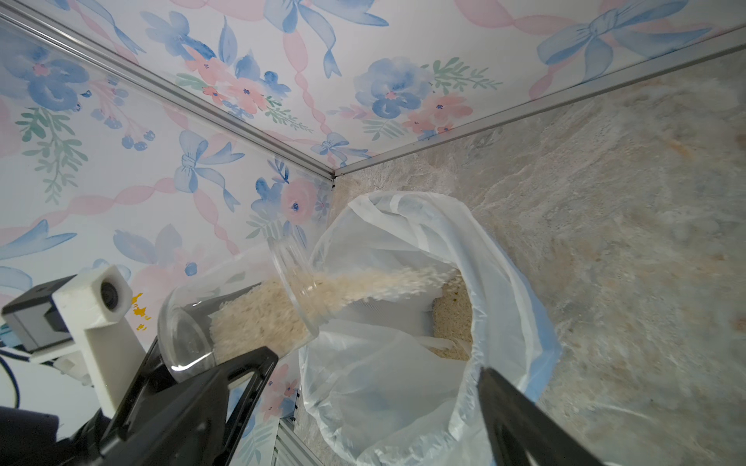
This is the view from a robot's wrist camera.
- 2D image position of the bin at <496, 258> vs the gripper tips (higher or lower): higher
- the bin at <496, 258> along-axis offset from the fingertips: 5.0 in
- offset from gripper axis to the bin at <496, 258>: right 4.6 in, down 1.1 in
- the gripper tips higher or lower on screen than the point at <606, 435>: higher
